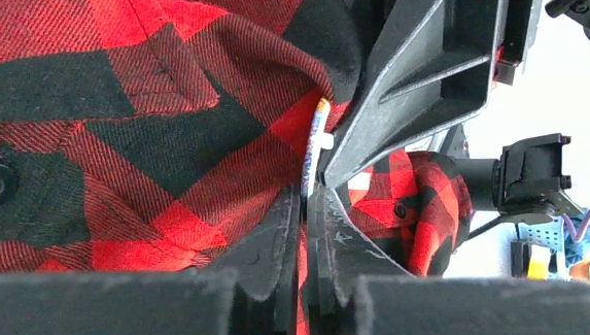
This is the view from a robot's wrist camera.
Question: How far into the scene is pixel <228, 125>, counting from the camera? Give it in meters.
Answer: approximately 0.141 m

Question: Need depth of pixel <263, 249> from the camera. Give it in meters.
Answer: approximately 0.089 m

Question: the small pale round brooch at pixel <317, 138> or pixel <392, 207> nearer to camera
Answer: the small pale round brooch at pixel <317, 138>

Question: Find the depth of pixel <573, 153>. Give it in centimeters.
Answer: approximately 42.6 cm

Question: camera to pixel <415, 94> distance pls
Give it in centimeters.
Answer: approximately 16.4 cm

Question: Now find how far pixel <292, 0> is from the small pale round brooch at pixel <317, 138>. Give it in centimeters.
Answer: approximately 4.7 cm

